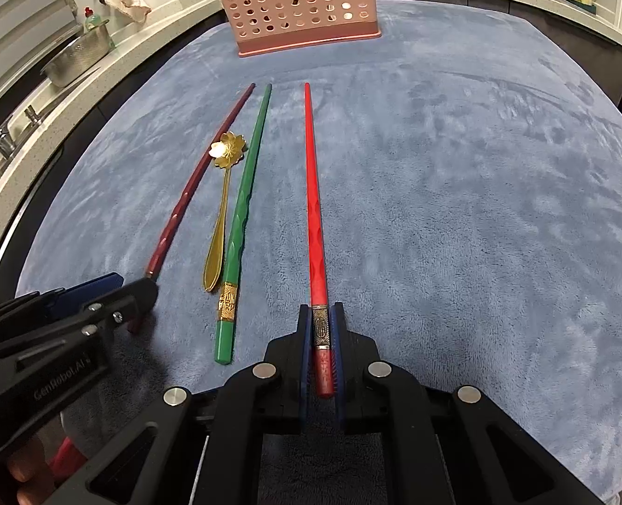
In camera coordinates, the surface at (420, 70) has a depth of 21.4 centimeters.
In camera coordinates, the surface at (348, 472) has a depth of 9.0 centimeters.
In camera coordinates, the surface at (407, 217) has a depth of 14.2 centimeters.
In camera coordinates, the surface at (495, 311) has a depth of 10.8 centimeters.
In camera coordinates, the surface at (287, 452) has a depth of 9.9 centimeters.
